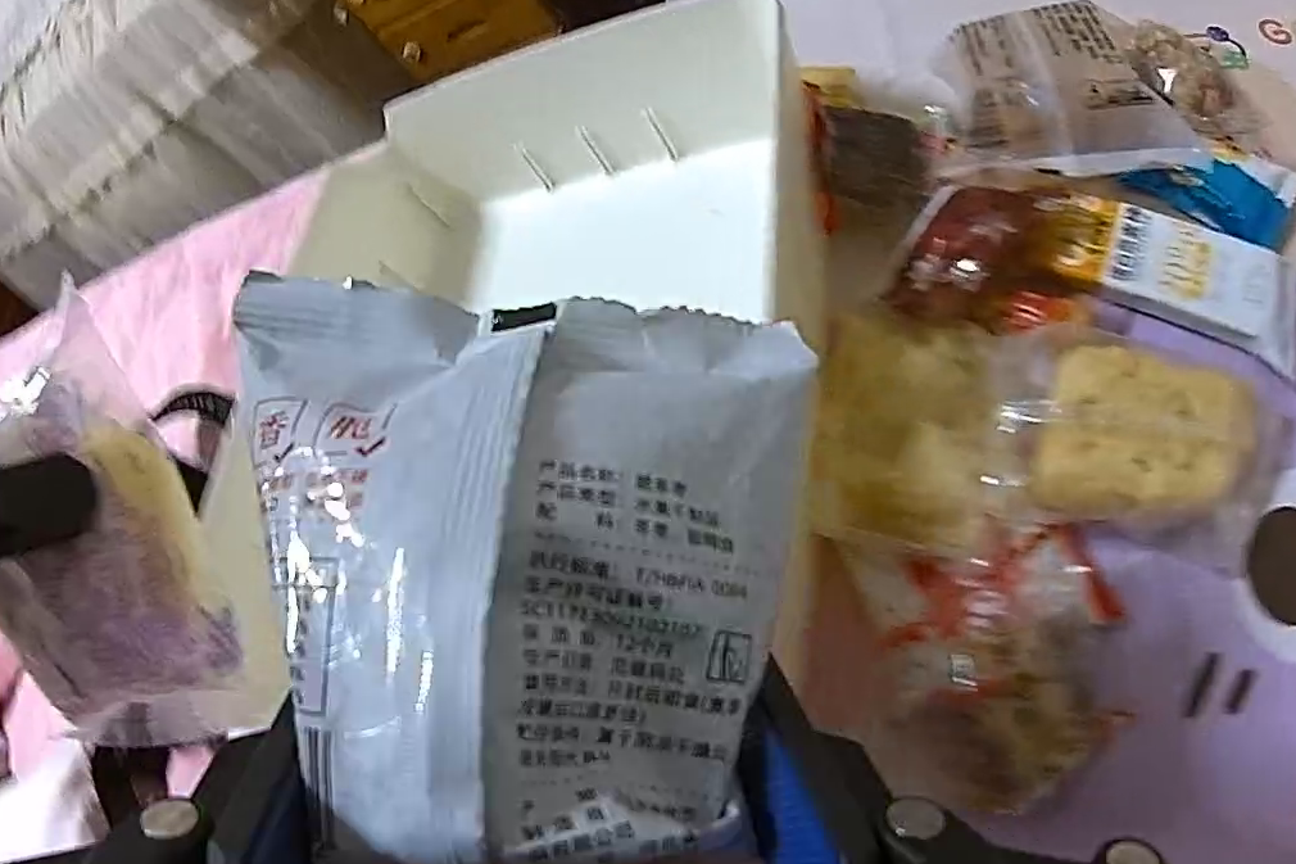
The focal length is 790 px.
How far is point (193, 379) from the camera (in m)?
0.817
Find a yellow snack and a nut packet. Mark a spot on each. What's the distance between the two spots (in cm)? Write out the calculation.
Yellow snack: pixel (1138, 437), depth: about 18.6 cm
Nut packet: pixel (533, 535), depth: about 9.1 cm
Offset across the image: about 18.1 cm
Depth offset = 18.6 - 9.1 = 9.5 cm
Distance = sqrt(offset across the image^2 + depth offset^2) = sqrt(18.1^2 + 9.5^2) = 20.4 cm
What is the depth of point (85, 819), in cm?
54.6
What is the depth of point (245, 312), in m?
0.112
